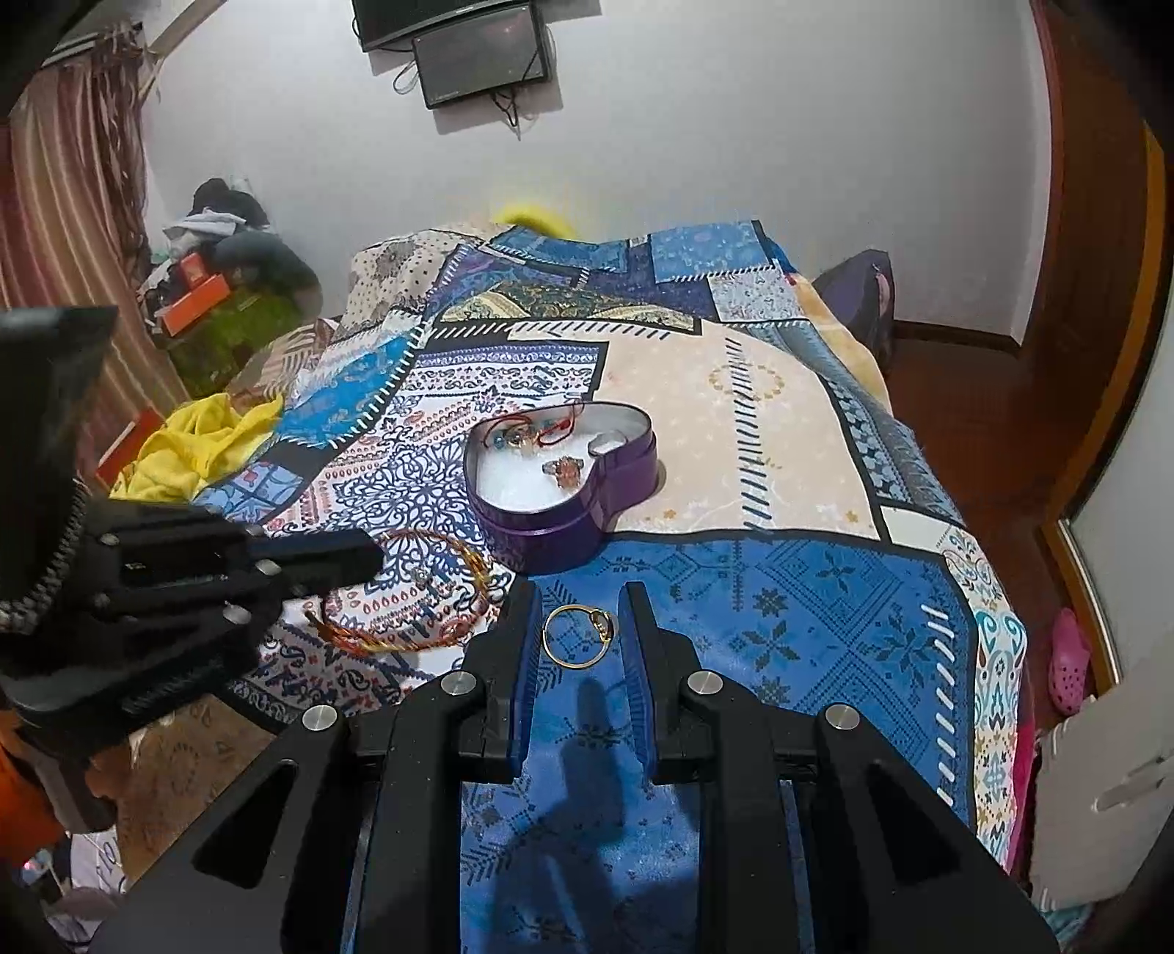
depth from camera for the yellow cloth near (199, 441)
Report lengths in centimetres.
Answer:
53.2 cm
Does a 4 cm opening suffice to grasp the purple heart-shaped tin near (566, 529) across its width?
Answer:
nope
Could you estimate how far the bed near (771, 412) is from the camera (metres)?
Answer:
0.260 m
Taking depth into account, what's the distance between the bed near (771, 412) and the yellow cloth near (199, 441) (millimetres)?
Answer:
758 mm
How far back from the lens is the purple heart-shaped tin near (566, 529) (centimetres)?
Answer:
18.5 cm
